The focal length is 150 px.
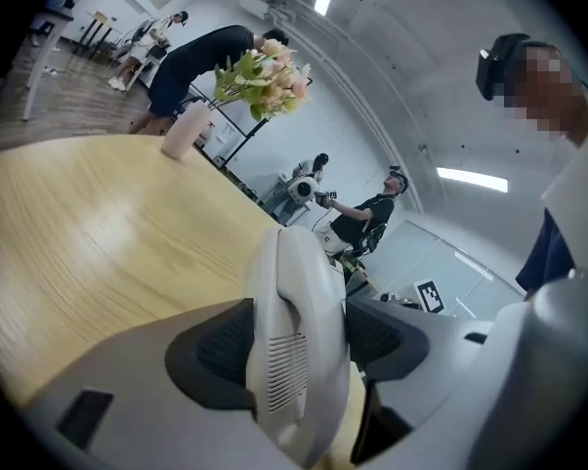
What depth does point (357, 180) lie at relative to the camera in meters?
3.10

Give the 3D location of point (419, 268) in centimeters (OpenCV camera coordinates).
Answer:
(246.6, 68.1, 234.7)

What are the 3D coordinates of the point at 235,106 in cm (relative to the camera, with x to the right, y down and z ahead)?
(-61.0, -131.4, 116.2)

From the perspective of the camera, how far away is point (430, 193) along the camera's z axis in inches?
119.91

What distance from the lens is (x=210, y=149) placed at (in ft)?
7.73

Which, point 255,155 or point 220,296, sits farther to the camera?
point 255,155

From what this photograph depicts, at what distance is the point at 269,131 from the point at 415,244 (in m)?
3.96

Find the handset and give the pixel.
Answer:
[286, 274]

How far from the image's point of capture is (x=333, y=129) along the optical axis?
261.4 cm

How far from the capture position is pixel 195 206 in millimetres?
228

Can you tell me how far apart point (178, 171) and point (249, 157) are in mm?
2983

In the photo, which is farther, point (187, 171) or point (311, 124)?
point (311, 124)

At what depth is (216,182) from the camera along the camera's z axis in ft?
1.15

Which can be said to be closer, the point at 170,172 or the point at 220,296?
the point at 220,296

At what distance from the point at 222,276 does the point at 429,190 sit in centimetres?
479.5

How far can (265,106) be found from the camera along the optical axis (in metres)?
0.21

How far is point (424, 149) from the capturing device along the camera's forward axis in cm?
175.7

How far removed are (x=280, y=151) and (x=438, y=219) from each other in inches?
154.90
